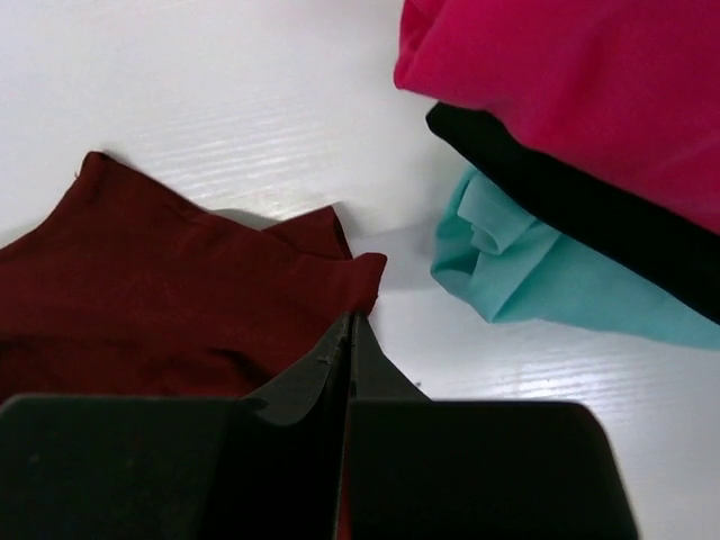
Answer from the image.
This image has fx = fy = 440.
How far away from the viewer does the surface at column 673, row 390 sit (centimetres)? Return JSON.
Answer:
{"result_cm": 21.7}
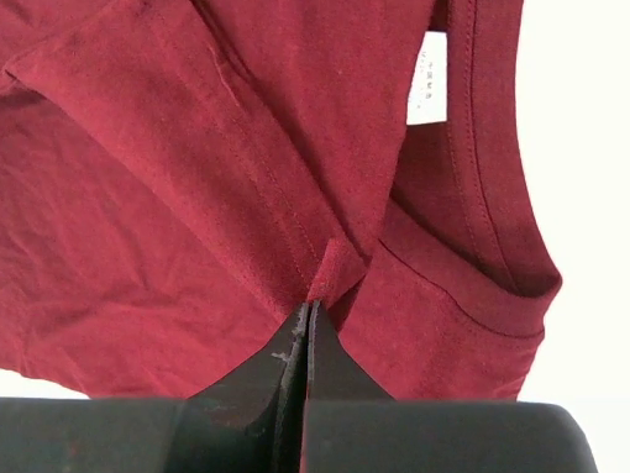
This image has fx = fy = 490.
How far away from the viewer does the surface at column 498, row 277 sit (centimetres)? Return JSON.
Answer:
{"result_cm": 18.5}
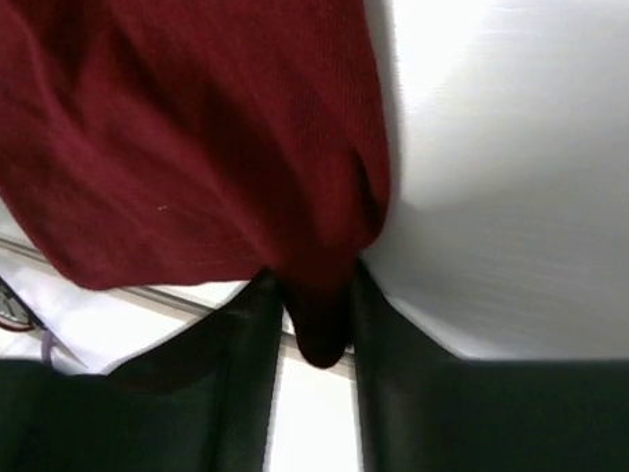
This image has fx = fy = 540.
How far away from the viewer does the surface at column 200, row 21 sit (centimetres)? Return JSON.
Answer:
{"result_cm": 11.7}
